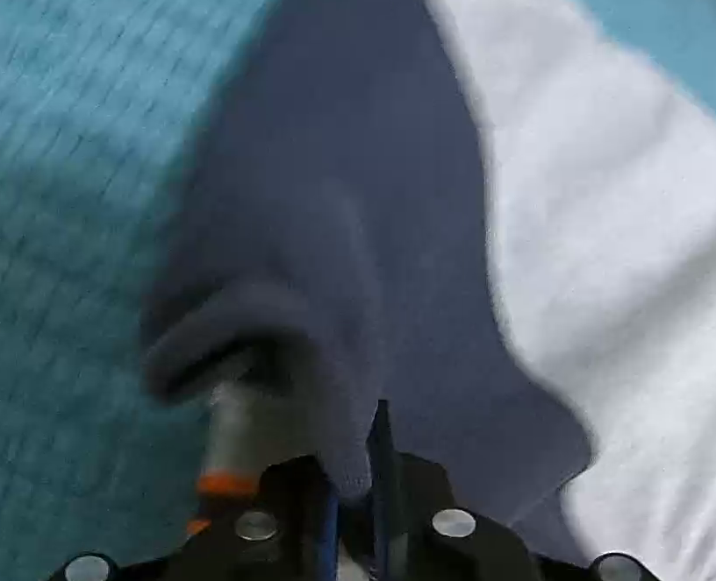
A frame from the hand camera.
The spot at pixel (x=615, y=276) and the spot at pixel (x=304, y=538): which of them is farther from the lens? The spot at pixel (x=615, y=276) is more distant.
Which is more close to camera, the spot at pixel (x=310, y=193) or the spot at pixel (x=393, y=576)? the spot at pixel (x=393, y=576)
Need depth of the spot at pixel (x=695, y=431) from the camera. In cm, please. 20.7 cm from the camera.
